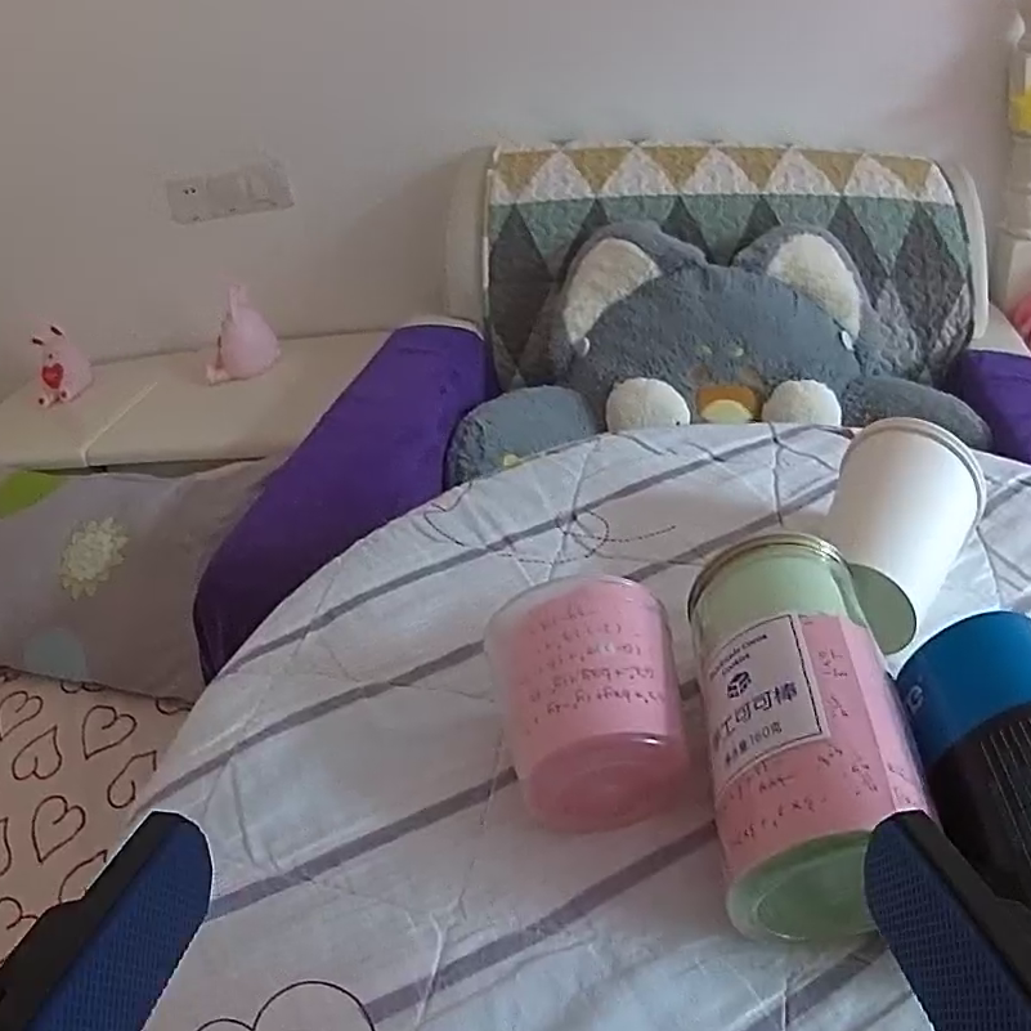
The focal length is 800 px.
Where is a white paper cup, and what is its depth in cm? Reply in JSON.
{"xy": [910, 489], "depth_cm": 31.3}
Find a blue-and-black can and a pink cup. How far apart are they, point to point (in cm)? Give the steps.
Blue-and-black can: at (1025, 785), depth ≈ 19.5 cm
Pink cup: at (582, 651), depth ≈ 25.9 cm
Offset in the image plane ≈ 13.3 cm
Depth offset = 25.9 - 19.5 = 6.4 cm
Straight-line distance = √(offset in the image plane² + depth offset²) = √(13.3² + 6.4²) = 14.8 cm
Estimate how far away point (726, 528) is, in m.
0.394
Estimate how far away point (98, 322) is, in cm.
140.9
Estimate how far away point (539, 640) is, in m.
0.267
